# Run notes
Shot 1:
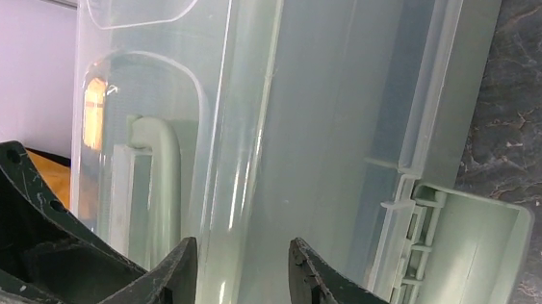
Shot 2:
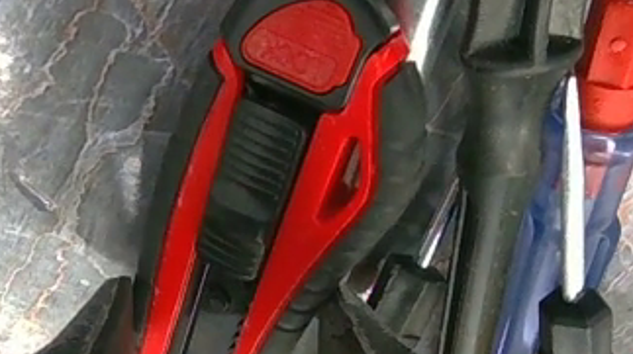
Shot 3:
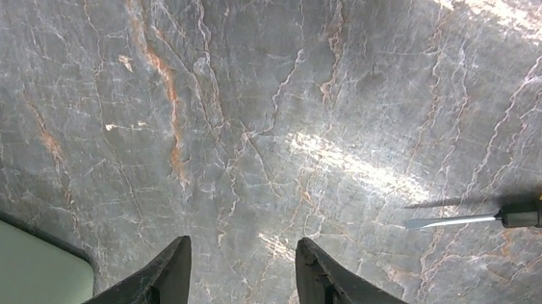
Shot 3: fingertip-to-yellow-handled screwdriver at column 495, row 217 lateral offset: 0.138m to the right
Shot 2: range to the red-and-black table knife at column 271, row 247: 0.130m
